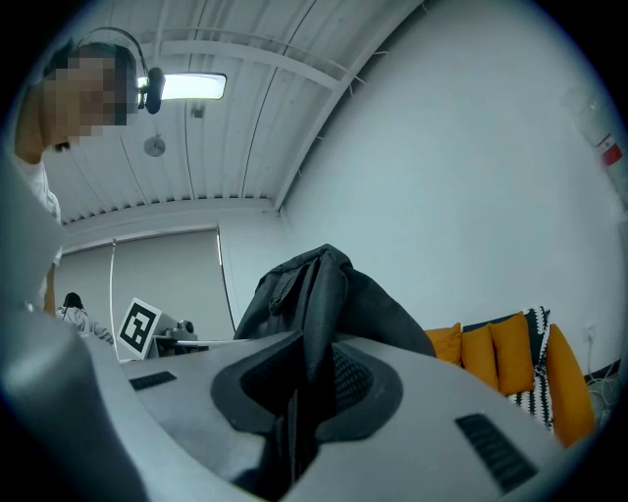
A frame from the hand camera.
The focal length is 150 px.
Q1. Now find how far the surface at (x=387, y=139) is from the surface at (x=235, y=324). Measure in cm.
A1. 225.2 cm.

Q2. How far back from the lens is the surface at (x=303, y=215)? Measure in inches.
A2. 73.4 in.

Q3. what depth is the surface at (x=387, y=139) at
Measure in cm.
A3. 86.1 cm.

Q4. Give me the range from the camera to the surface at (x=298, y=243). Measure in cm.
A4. 203.7 cm.

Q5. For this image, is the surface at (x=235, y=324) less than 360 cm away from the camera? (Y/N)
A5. Y.

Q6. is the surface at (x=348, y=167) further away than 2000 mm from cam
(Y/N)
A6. N.

